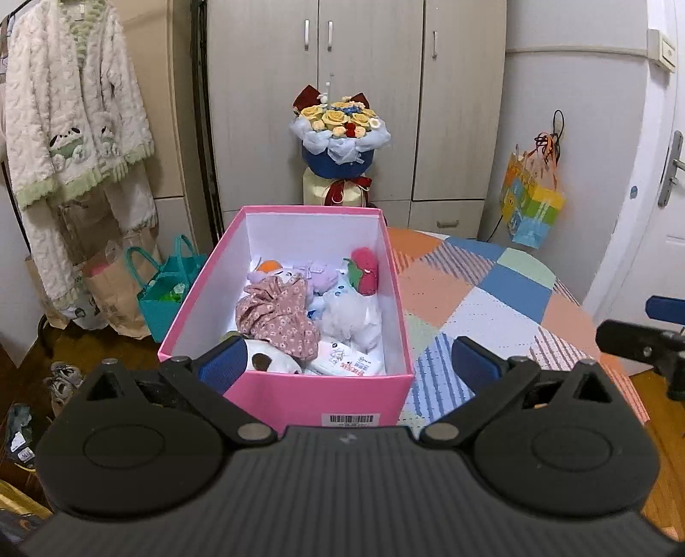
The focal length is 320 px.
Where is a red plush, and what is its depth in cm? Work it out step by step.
Position in the image: (362, 256)
Edges: (362, 247), (371, 295)
Span in the image = √((371 − 362)² + (295 − 247)²) = 49 px
True span ≈ 6.8 cm
Depth = focal length × true span / span in the image = 320 × 6.8 / 49 = 44.4 cm
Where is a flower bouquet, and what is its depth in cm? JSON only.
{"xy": [341, 134], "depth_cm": 74.1}
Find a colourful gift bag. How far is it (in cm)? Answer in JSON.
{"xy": [531, 200], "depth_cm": 76.7}
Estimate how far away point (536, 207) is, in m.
0.770
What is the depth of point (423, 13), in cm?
79.1
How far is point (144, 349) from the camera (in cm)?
112.0
